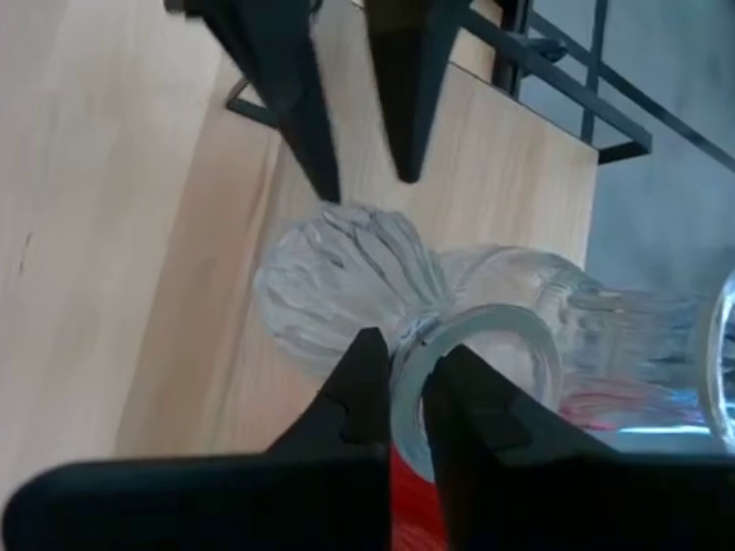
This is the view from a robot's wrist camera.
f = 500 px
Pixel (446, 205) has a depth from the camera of 9.8 inches.
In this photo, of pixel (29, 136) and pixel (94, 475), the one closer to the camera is pixel (94, 475).
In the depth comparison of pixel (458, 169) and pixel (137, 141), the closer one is pixel (458, 169).
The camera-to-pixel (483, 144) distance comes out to 10.4 inches.
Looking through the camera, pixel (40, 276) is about 10.9 inches away.
